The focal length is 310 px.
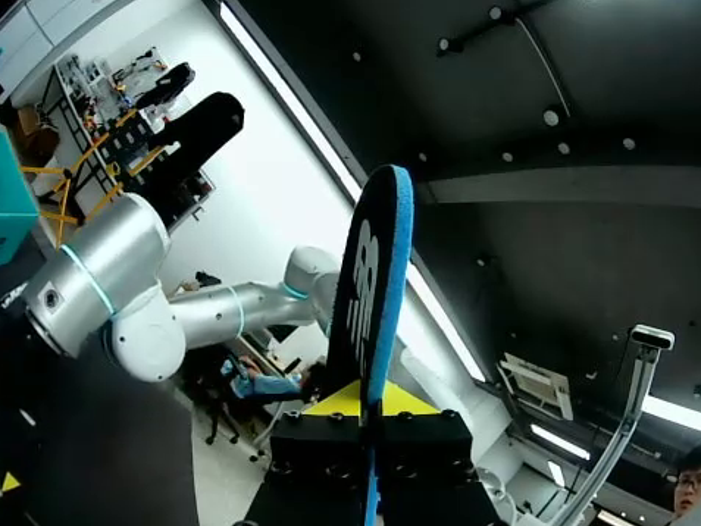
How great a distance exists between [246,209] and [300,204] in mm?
586

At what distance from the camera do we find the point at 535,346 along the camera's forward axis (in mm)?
3466

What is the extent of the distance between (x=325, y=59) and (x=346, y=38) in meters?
0.355

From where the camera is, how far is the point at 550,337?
3.118m

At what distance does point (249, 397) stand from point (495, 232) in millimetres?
2851

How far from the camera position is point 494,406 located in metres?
4.333

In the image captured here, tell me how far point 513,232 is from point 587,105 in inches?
63.09

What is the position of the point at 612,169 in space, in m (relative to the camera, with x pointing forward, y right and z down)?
(1.244, 1.478, -0.542)

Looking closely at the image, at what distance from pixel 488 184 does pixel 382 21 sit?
5.975ft

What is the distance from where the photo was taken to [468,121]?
2.364 meters

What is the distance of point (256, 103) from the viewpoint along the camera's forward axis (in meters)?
2.905

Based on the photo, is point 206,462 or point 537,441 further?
point 537,441

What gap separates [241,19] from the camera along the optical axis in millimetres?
2267

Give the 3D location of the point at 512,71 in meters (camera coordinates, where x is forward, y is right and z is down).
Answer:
(1.679, 1.120, -1.376)

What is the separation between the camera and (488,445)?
431.1 centimetres

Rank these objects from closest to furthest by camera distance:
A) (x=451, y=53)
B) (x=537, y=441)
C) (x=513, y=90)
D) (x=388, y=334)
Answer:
(x=388, y=334)
(x=513, y=90)
(x=451, y=53)
(x=537, y=441)

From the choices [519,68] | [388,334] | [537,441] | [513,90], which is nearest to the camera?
[388,334]

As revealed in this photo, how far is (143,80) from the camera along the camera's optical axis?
2.293 meters

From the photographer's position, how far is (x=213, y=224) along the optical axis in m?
2.845

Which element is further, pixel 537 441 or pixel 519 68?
pixel 537 441

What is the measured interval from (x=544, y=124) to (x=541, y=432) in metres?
4.510

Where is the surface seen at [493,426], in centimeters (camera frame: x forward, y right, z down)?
(431.8, 235.6, 278.4)

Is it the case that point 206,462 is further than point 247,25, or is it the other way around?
point 247,25
